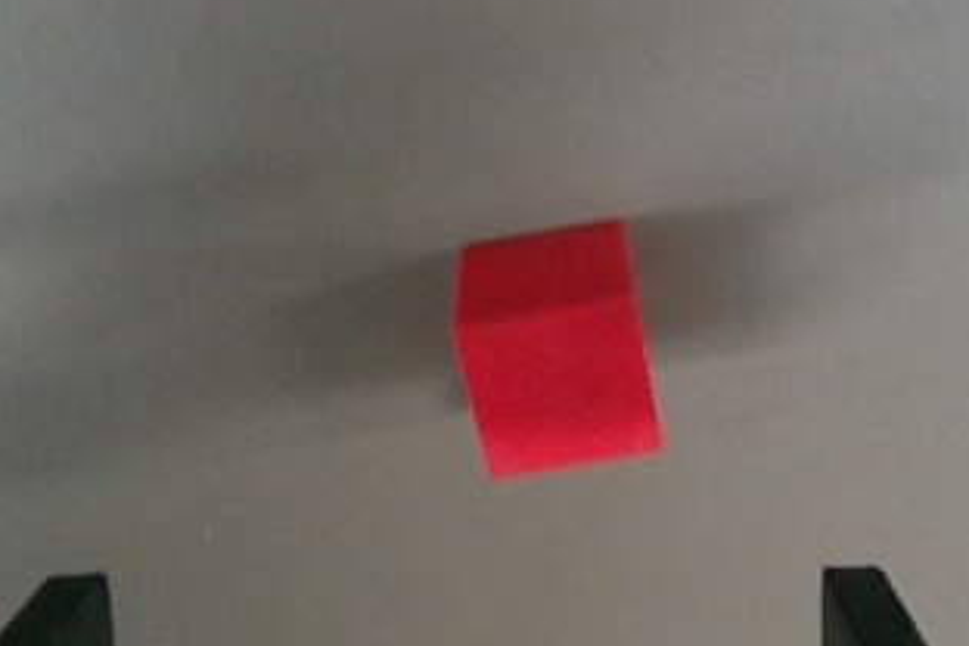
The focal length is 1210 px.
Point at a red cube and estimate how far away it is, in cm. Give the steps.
Pixel: (560, 349)
Endpoints: (532, 235), (573, 467)
Span in pixels = √((573 − 532)² + (467 − 235)²) = 236 px
Real span ≈ 4.7 cm
Distance = focal length × real span ÷ span in pixels = 1210 × 4.7 ÷ 236 = 24.1 cm
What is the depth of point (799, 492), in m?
0.278
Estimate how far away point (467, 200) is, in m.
0.251
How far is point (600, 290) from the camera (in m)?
0.228
